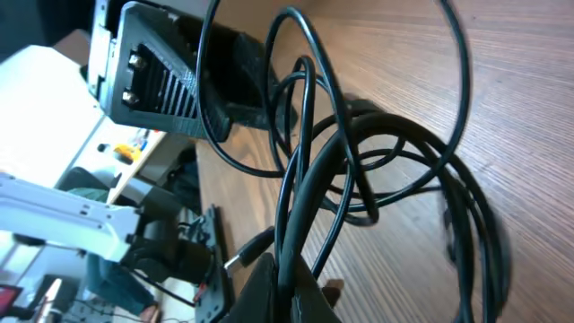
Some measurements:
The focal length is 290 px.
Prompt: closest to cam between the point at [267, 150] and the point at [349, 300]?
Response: point at [349, 300]

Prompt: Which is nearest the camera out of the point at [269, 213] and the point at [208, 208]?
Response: point at [269, 213]

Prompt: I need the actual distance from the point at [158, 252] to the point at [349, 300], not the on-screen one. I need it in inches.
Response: 10.2

